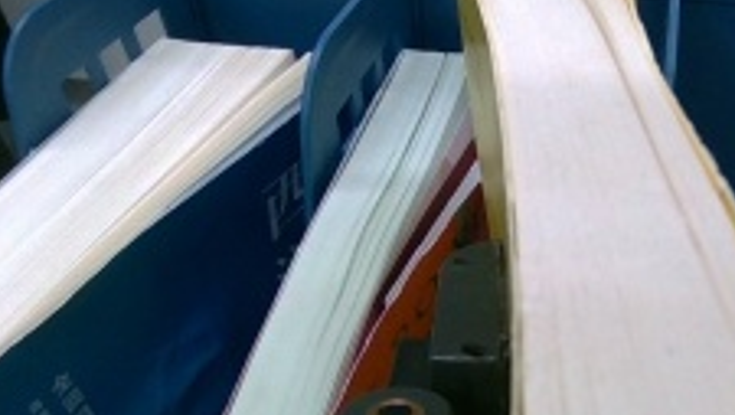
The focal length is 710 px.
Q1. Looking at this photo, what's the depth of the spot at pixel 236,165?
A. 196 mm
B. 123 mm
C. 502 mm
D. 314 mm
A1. A. 196 mm

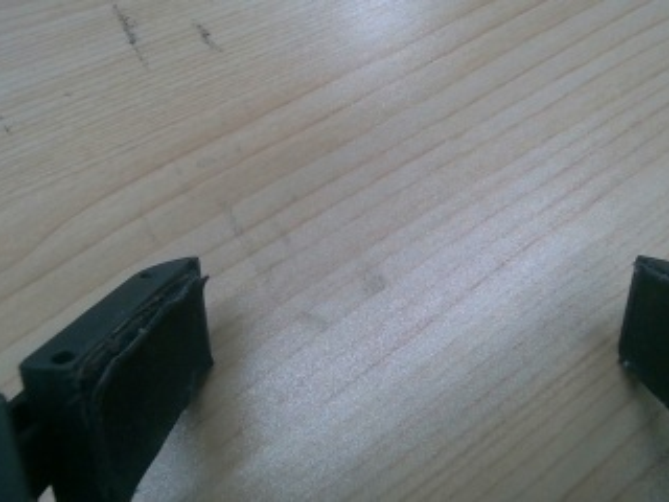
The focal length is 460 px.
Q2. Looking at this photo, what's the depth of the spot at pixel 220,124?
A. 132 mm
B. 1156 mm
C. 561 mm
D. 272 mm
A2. A. 132 mm

